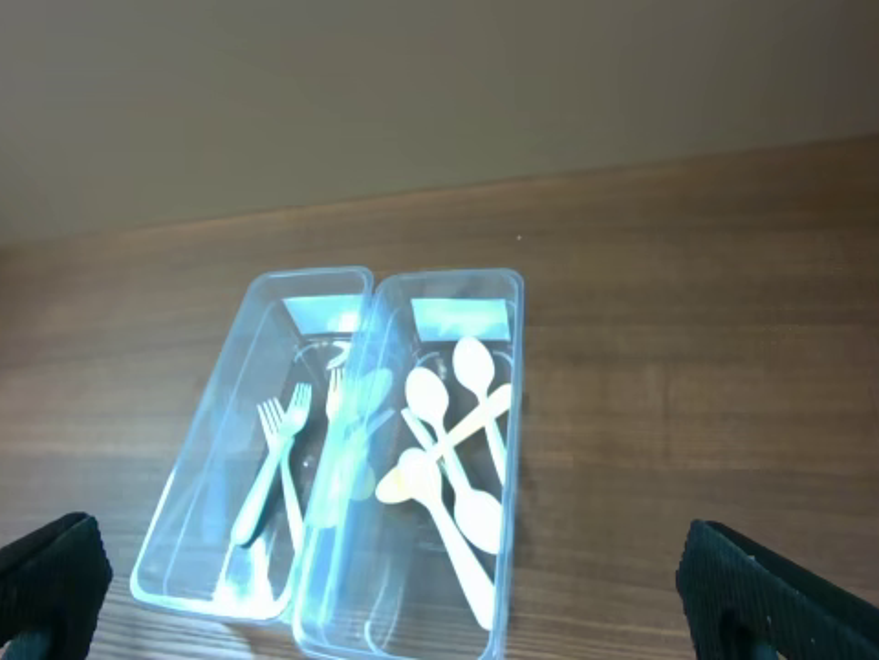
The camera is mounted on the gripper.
Operator: Find the depth of the container located at [383, 607]. Report lengths in metres.
Robot: 0.460 m
Operator: To get the tool pointing straight at the container located at [383, 607], which way do I go and by how much? Report lengths in metres.
Robot: left by 0.008 m; down by 0.317 m
